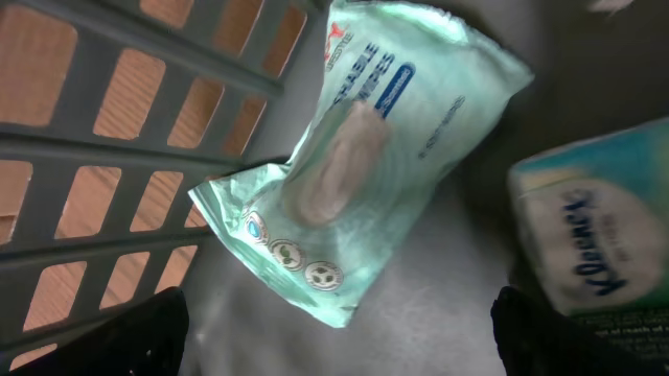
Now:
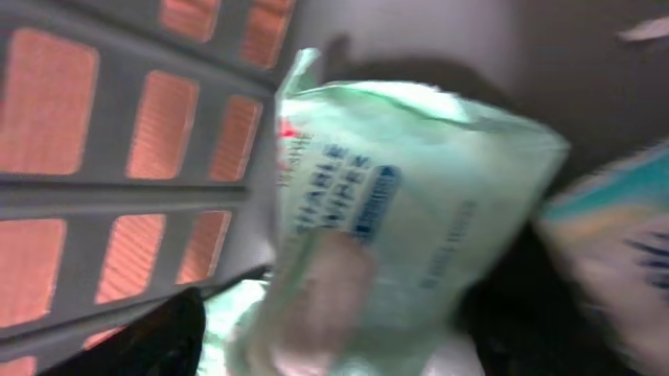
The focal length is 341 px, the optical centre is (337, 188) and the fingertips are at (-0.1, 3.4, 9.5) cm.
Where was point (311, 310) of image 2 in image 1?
[334, 166]
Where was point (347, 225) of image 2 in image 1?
[370, 101]
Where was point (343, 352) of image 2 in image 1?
[350, 205]
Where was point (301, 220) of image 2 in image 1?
[337, 94]
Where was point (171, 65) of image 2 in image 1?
out of view
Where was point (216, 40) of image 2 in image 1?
out of view
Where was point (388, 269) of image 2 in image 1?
[395, 141]
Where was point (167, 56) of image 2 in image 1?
out of view
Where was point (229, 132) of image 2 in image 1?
[283, 34]
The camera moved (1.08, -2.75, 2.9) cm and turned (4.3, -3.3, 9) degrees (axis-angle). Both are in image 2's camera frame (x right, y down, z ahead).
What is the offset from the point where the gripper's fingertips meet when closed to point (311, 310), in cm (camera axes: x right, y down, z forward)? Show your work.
Same point in image 1: (334, 166)
Lens distortion: small
Corrected for the turn = (334, 166) rotated by (-4.3, 3.3, -9) degrees = (352, 191)
Parallax in y = 191 - 310 = -119 px
Pixels from centre = 191 - 188 = 3 px
Depth = (focal length * move down - pixels from centre * move ahead) / parallax = (341 * (-2.75) - 3 * 2.9) / (-119) = (-937.75 - 8.7) / (-119) = -946.45 / (-119) = 8.0 cm
Right of the camera = (x - centre x) * depth / focal length = (311 - 337) * 8.0 / 341 = -0.6 cm
Down from the camera = (y - centre y) * depth / focal length = (310 - 188) * 8.0 / 341 = 2.9 cm
Offset = (right, down, depth) - fingertips = (-0.6, 2.9, 8.0) - (-0.1, 3.4, 9.5) = (-0.5, -0.5, -1.5) cm
Is that point where the fingertips would close? maybe
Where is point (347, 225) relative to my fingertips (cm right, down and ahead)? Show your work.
Same point in image 1: (370, 101)
Lens distortion: small
Corrected for the turn = (370, 101) rotated by (-4.3, 3.3, -9) degrees = (377, 122)
Parallax in y = 122 - 225 = -103 px
Pixels from centre = 122 - 188 = -66 px
Depth = (focal length * move down - pixels from centre * move ahead) / parallax = (341 * (-2.75) - (-66) * 2.9) / (-103) = (-937.75 - (-191.4)) / (-103) = -746.35 / (-103) = 7.2 cm
Right of the camera = (x - centre x) * depth / focal length = (347 - 337) * 7.2 / 341 = 0.2 cm
Down from the camera = (y - centre y) * depth / focal length = (225 - 188) * 7.2 / 341 = 0.8 cm
Offset = (right, down, depth) - fingertips = (0.2, 0.8, 7.2) - (-0.1, 3.4, 9.5) = (0.3, -2.6, -2.3) cm
Is that point where the fingertips would close? no
